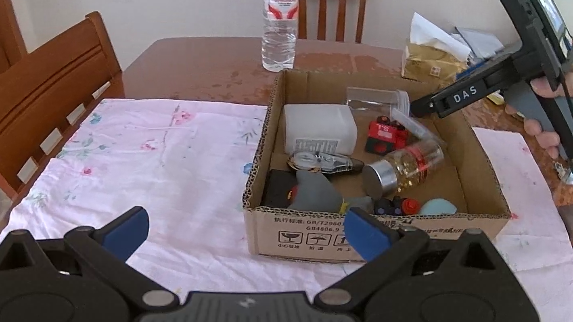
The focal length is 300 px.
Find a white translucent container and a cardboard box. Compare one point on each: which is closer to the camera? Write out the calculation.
White translucent container: at (327, 128), depth ≈ 33.4 cm
Cardboard box: at (466, 179), depth ≈ 28.3 cm
Comparison: 28.3 < 33.4
Answer: cardboard box
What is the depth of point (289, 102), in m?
0.437
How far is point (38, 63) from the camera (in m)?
0.451
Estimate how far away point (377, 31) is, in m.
1.213
